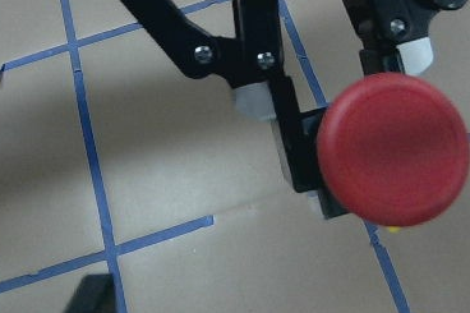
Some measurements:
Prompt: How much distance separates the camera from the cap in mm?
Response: roughly 156 mm

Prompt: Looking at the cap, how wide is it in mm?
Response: roughly 40 mm

